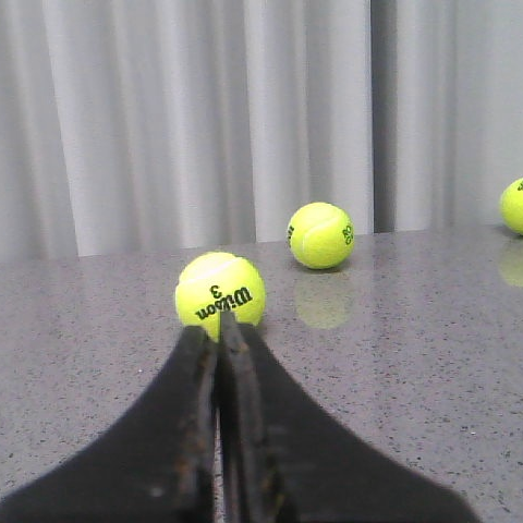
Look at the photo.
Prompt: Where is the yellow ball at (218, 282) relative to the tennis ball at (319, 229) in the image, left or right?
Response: left

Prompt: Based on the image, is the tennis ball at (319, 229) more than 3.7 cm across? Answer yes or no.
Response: yes

